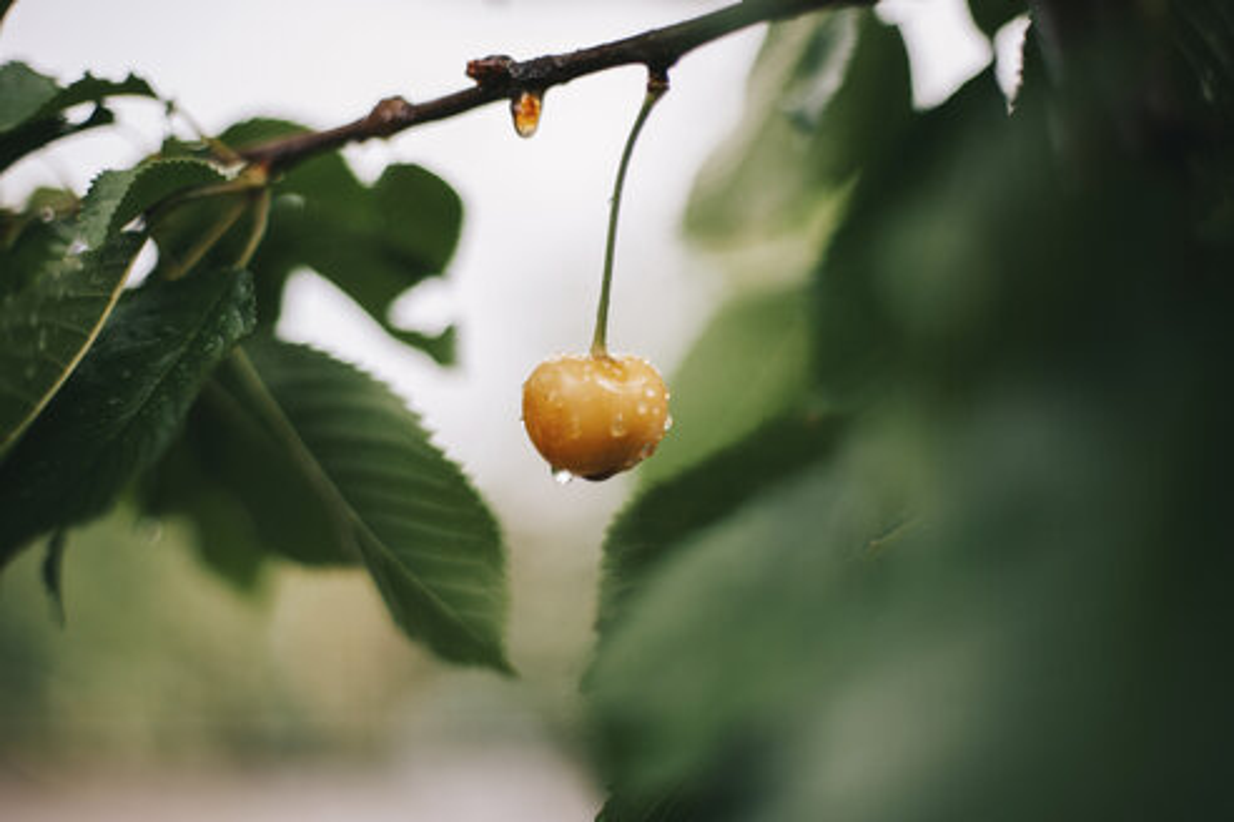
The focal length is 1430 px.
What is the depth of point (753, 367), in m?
0.22
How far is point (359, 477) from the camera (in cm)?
24.1
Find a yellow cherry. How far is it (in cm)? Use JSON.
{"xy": [595, 412], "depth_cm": 21.8}
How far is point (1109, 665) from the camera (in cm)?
10.9
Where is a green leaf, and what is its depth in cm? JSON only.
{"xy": [384, 494], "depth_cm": 23.7}
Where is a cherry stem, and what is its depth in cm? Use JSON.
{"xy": [618, 211], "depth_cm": 21.4}
